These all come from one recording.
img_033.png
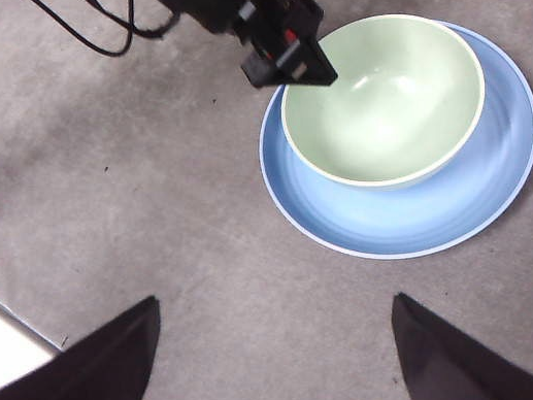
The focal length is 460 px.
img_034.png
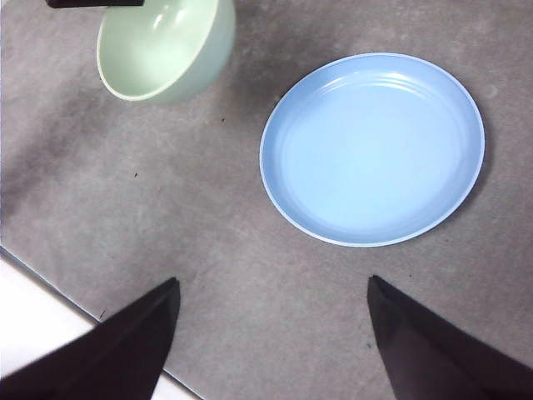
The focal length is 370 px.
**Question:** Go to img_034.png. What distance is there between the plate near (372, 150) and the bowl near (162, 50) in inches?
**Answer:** 8.8 inches.

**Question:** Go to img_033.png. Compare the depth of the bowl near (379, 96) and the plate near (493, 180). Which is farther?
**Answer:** The bowl.

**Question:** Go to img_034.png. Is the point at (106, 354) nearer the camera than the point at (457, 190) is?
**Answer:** Yes.

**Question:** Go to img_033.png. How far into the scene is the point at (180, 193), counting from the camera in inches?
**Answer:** 16.3 inches.

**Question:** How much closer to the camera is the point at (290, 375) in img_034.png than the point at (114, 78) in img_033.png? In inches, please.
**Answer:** 7.0 inches.

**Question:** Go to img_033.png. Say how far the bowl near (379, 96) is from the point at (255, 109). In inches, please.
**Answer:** 4.4 inches.

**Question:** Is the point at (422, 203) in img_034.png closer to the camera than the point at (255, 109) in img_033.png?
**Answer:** Yes.

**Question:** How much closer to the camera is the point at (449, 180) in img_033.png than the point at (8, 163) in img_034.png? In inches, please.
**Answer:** 7.1 inches.

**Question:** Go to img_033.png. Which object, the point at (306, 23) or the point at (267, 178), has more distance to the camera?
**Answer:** The point at (267, 178).

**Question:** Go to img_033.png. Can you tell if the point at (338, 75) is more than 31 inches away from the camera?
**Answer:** No.

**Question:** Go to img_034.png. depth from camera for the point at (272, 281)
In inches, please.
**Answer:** 13.8 inches.

